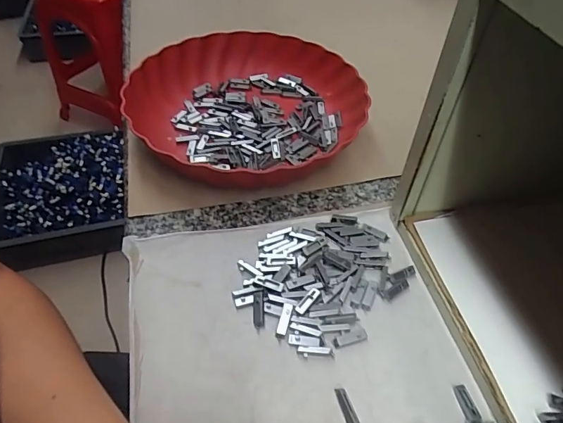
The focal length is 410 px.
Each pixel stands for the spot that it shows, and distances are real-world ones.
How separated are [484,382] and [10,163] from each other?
1435mm

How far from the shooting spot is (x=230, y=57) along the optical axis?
50.7 centimetres

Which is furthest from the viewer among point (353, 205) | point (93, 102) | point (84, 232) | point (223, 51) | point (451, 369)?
point (93, 102)

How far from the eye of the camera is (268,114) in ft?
1.53

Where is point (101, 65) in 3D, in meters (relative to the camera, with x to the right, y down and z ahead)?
(-0.584, -0.478, 1.366)

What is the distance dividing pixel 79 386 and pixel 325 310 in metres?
0.17

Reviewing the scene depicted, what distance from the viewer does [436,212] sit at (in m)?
0.36

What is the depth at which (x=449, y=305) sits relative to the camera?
0.31 m

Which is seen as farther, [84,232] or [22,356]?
[84,232]

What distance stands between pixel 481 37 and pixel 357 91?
0.696ft

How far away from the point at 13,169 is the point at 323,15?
3.326ft

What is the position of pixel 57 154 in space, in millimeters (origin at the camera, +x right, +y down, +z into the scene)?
(-668, -172, 1276)

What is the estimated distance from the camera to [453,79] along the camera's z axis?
0.25 m

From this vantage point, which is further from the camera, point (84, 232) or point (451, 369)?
point (84, 232)

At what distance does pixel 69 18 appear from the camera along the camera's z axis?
1.32 metres

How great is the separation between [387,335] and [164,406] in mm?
163

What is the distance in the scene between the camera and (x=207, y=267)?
0.35 m

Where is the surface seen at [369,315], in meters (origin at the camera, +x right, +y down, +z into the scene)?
(0.069, 0.081, 0.317)

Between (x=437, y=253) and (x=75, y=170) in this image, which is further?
(x=75, y=170)

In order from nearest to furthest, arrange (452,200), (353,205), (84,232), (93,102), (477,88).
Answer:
(477,88) → (452,200) → (353,205) → (84,232) → (93,102)

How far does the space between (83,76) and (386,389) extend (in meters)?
1.52

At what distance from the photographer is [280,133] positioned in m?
0.44

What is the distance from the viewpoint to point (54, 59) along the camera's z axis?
1.51 metres
